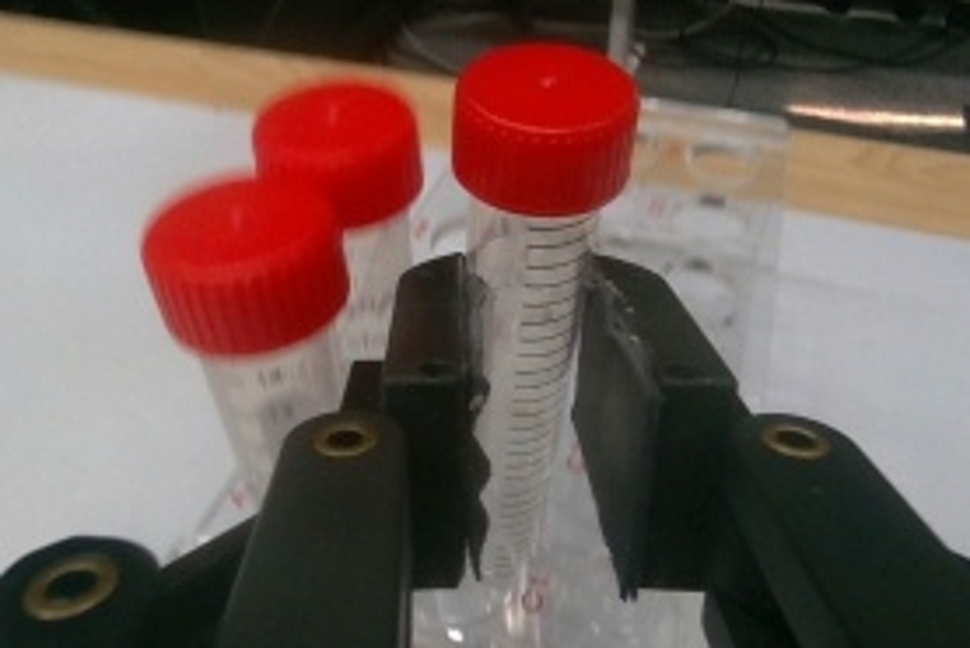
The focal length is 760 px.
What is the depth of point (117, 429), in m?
0.22
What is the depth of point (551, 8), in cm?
195.1
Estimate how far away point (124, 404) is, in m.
0.23
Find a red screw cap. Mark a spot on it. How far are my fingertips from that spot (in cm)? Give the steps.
Where the fingertips would meet: pixel (510, 327), depth: about 11.2 cm
Red screw cap: pixel (334, 134), depth: about 9.2 cm
Forward = object depth - fingertip depth = 9.2 - 11.2 = -2.0 cm
Right of the fingertips: about -2.3 cm
Down from the fingertips: about -2.4 cm
Distance = sqrt(forward^2 + right^2 + down^2) = sqrt((-2.0)^2 + (-2.3)^2 + (-2.4)^2) = 3.9 cm
